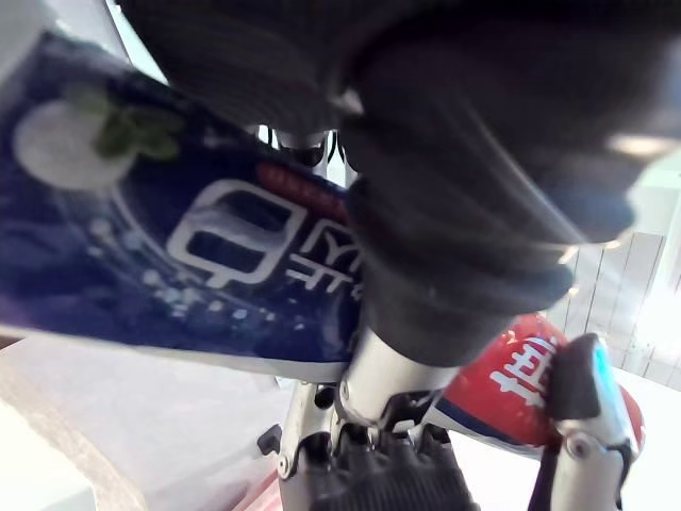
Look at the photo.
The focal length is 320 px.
Estimate, in the real 3D scene, the distance from point (161, 269) to point (255, 240). [mm] Tell me briefly. Approximately 21 mm.
Point (415, 246) — depth (mm)? Answer in a sentence. It's about 65 mm away.
How far off is point (161, 269) from whoever took this picture (mm)? Answer in a sentence. It's about 71 mm away.
What's the z-distance of point (114, 143) from the camera (mm)? Tell me briefly. Roughly 63 mm from the viewpoint.
Depth of point (255, 240) from the viewer (mm)? Answer in a sentence. The camera is 77 mm from point (255, 240).
Tell me how far into the scene point (170, 192) sits, measured from the camera. [mm] Answer in a sentence. That's 69 mm.
How far is point (404, 187) from me, looking through this camera (mm)? Tell me briefly. Approximately 60 mm.
Where along the depth axis is point (229, 225), counting from the camera (mm)? Answer in a sentence. It's 75 mm away.
